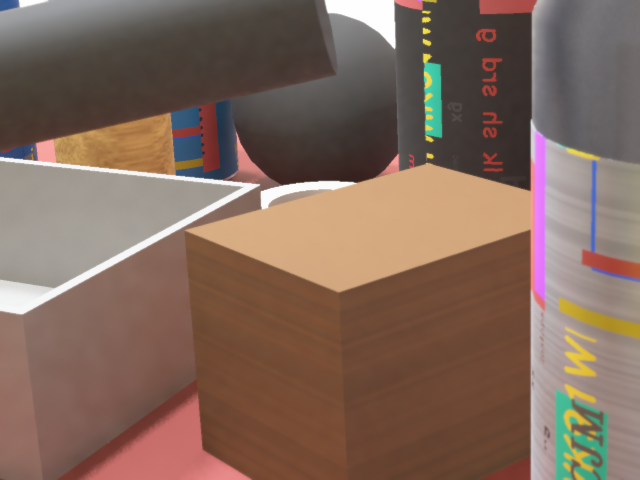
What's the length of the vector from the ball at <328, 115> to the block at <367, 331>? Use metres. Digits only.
0.214
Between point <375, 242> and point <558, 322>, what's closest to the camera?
point <558, 322>
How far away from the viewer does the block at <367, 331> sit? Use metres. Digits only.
0.279
